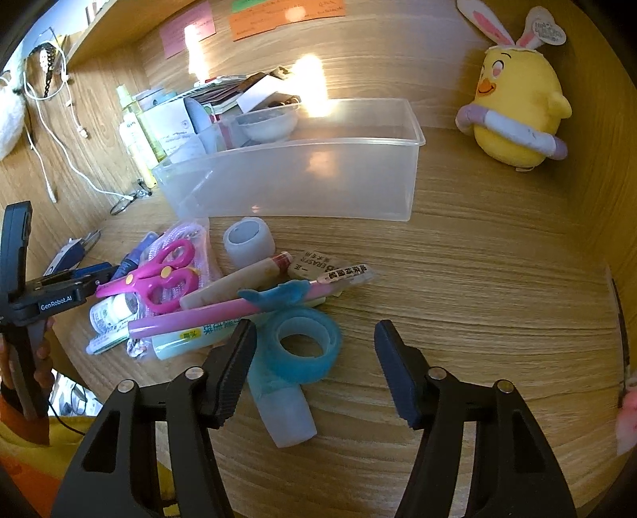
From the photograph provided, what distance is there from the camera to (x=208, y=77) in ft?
1.167

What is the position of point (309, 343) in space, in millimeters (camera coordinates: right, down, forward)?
(-3, 46, 139)

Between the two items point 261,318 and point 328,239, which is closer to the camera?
point 261,318

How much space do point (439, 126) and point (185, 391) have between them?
46.2 centimetres

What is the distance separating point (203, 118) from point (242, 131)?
0.245 ft

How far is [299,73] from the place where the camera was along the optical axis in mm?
330

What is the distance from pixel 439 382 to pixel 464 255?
0.127 metres

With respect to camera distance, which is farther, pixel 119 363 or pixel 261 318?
pixel 119 363

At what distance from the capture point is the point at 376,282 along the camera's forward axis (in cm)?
16.0

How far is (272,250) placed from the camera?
0.623 ft

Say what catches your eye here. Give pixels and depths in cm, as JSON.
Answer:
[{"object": "blue tape roll", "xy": [304, 344], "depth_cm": 13.9}]

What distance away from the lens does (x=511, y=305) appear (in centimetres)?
12.4

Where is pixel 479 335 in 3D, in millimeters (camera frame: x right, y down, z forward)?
(99, 42, 118)

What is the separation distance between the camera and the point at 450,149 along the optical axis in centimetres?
27.7

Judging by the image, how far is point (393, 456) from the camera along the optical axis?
0.087 metres

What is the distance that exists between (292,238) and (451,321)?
0.453 feet

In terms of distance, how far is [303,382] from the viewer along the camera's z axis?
11.3 centimetres

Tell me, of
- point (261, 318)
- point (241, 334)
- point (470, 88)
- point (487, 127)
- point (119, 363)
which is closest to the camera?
point (241, 334)
